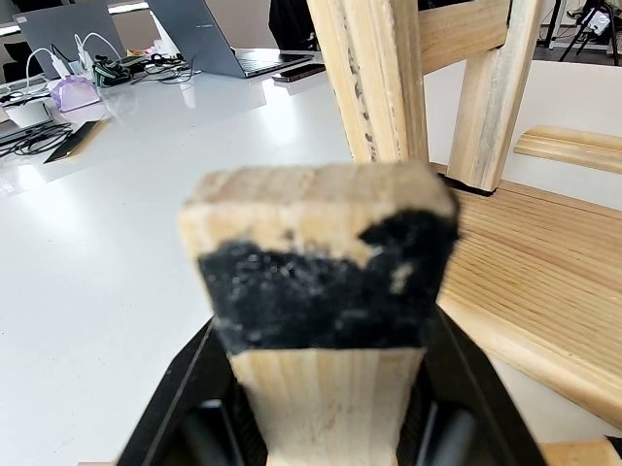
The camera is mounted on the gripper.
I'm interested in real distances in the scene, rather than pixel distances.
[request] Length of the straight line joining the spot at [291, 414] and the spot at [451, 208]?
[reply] Around 51mm, point to point.
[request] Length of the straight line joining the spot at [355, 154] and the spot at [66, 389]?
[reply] Around 212mm, point to point.
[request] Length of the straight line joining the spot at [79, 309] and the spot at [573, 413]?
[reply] Around 309mm, point to point.
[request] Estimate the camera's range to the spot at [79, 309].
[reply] Looks like 220mm.
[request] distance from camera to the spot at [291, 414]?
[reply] The depth is 61mm.
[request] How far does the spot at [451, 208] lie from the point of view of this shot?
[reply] The depth is 39mm.
